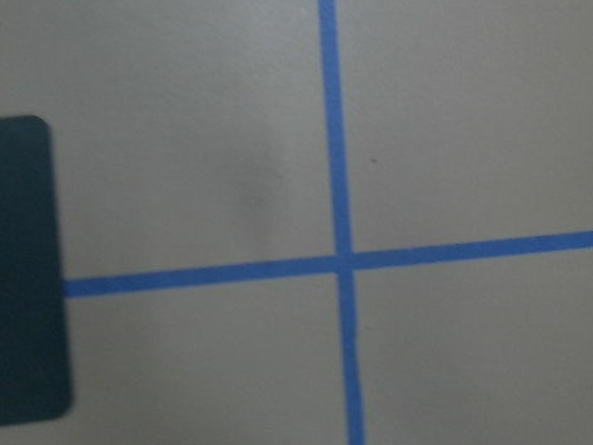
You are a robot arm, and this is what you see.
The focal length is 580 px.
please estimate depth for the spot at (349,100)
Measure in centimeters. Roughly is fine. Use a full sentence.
The spot at (349,100) sits 32 centimeters from the camera.

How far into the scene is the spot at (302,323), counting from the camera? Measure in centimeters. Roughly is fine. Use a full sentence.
Along the camera's viewing axis, the spot at (302,323) is 31 centimeters out.

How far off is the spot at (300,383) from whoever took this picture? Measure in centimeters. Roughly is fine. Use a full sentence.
The camera is separated from the spot at (300,383) by 31 centimeters.

